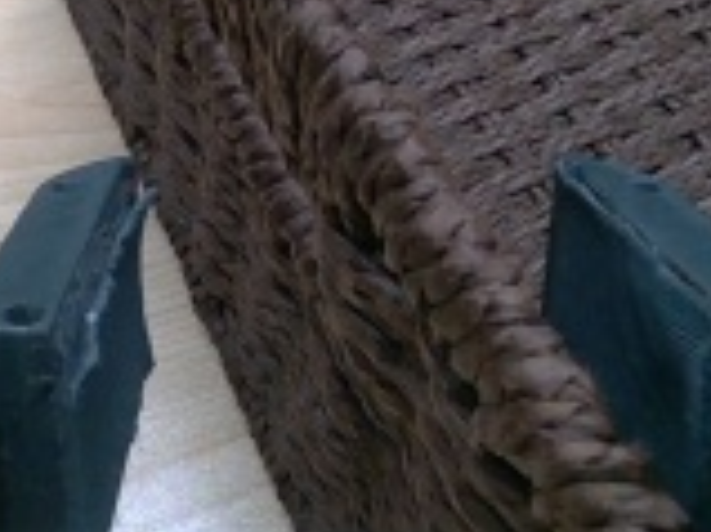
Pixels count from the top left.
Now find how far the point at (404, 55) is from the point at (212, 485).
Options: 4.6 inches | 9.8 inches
4.6 inches
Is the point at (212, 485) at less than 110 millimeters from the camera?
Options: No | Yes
No
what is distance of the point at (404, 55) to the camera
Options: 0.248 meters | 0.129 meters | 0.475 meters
0.248 meters
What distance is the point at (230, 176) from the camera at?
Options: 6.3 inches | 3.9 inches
6.3 inches
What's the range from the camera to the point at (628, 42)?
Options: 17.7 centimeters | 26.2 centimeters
26.2 centimeters
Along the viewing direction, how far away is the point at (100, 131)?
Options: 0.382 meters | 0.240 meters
0.240 meters
